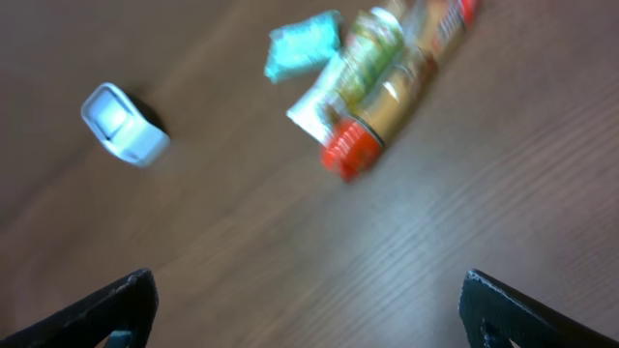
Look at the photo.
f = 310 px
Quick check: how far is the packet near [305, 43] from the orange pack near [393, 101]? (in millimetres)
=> 192
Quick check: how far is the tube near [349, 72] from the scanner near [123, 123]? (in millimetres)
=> 423
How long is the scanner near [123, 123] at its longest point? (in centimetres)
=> 15.6
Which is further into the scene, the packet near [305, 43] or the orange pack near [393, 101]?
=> packet
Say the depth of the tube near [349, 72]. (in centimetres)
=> 36.1
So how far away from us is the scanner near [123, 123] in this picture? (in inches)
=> 21.8
